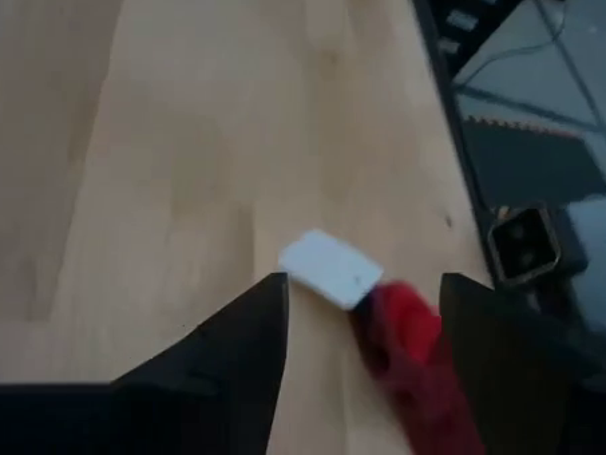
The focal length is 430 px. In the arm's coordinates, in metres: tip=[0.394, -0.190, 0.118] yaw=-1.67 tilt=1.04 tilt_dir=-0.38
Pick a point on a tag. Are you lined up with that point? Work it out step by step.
Tag: pixel (329, 266)
Spot straight below the gripper: (244, 396)
Error right in the picture ≈ 0.035 m
Error up in the picture ≈ 0.066 m
Picture right, in the arm's axes = (cos(yaw), sin(yaw)) = (cos(-1.67), sin(-1.67)) = (-0.099, -0.995)
Picture up, in the arm's axes = (-sin(yaw), cos(yaw)) = (0.995, -0.099)
Move = error right × picture right + error up × picture up = 0.035 × (-0.099, -0.995) + 0.066 × (0.995, -0.099) = (0.062, -0.041) m
New position = tip + move = (0.394, -0.190) + (0.062, -0.041) = (0.456, -0.231) m
Length of the move = √(0.062² + (-0.041)²) = 0.074 m
Lined up (within 0.02 m)? 0.074 ≥ 0.02, so no
